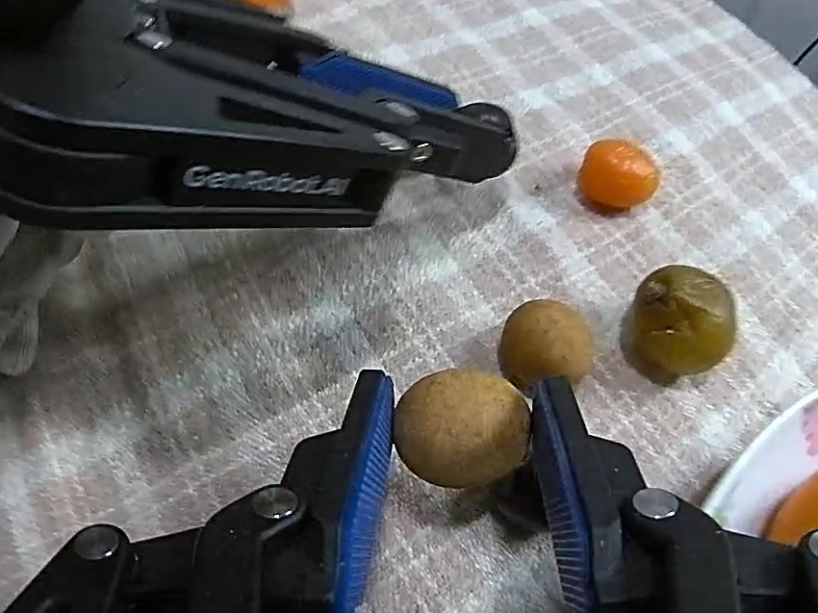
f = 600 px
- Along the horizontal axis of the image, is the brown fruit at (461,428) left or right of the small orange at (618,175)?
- Left.
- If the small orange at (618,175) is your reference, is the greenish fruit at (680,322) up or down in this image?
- Down.
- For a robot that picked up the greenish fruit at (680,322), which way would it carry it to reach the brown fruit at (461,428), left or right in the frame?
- Left.
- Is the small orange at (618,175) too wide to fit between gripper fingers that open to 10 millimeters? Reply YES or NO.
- YES.
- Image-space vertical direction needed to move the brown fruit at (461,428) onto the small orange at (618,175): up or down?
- Up.
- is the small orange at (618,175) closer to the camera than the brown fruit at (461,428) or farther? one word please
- Farther.
